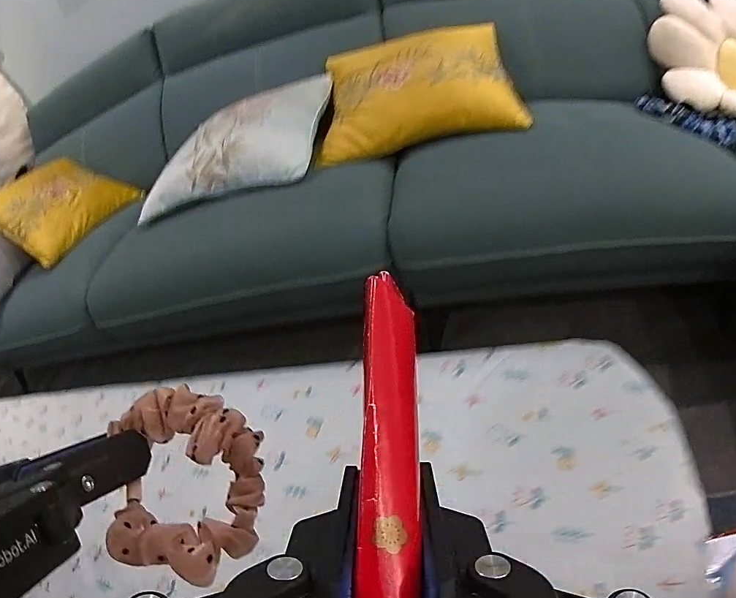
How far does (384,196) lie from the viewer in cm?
79.4

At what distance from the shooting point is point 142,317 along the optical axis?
0.88 metres

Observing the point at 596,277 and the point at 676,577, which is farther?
the point at 596,277

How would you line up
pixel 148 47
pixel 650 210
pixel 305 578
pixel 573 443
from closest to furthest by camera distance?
pixel 305 578
pixel 573 443
pixel 650 210
pixel 148 47

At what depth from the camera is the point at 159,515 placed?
0.33m

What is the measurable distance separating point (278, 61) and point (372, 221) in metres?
0.72

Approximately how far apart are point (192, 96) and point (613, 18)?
3.976 ft

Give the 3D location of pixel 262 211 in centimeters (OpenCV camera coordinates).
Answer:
(-19.7, -16.7, 82.9)

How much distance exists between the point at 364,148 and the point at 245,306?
1.273 feet

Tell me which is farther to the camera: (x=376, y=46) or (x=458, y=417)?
(x=376, y=46)

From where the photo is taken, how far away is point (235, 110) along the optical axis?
0.99 meters

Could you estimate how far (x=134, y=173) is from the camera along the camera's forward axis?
1.30 meters

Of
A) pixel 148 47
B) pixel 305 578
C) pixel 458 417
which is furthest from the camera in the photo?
pixel 148 47

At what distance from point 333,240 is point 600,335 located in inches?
24.04

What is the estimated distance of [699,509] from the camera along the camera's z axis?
21.5 cm

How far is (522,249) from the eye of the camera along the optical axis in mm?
690

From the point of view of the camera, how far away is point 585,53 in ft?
3.12

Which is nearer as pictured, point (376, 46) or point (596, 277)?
point (596, 277)

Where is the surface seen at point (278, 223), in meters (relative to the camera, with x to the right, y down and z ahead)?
(-0.159, -0.138, 0.797)

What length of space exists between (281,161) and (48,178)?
0.87 m

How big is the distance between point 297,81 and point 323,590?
4.137 ft

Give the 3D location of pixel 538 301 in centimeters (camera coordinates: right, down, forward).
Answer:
(40.0, -0.2, 102.0)

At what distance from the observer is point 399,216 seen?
2.441 ft
